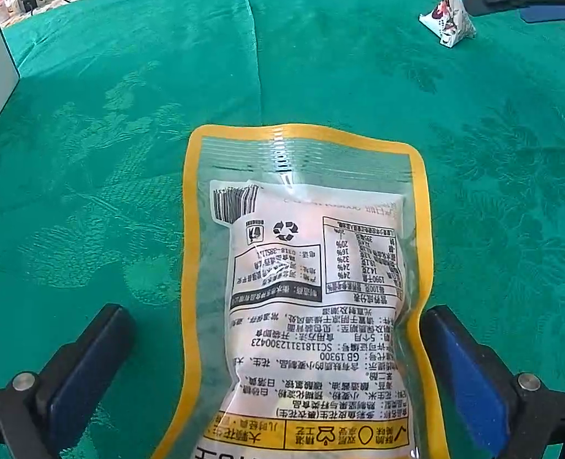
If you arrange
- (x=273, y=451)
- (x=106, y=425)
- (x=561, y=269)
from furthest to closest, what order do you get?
(x=561, y=269) → (x=106, y=425) → (x=273, y=451)

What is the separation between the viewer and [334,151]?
0.415 ft

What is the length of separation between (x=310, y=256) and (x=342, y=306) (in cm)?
1.8

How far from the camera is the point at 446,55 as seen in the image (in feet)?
0.74

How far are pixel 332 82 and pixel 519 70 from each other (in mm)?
198

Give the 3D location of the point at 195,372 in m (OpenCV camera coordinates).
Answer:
(-0.028, 0.047, 0.101)

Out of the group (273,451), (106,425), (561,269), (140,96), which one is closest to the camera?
(273,451)

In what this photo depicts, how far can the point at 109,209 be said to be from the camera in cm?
13.8

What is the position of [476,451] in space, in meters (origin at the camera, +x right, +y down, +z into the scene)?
(0.068, 0.079, 0.086)

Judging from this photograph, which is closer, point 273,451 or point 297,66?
point 273,451

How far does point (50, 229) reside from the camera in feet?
0.43

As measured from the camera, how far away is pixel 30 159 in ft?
0.51

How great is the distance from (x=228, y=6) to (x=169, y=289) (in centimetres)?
27.1

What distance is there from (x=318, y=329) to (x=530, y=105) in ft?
0.80

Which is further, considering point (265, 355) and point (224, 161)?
point (224, 161)

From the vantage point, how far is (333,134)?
130 millimetres

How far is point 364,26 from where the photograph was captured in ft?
0.81

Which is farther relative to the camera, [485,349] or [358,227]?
[358,227]

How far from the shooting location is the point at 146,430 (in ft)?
0.30

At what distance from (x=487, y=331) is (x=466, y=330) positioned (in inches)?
1.40

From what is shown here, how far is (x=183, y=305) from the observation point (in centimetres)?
11.4

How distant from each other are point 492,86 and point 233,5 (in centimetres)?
23.7

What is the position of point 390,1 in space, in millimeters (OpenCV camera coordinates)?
(117, -241, 290)
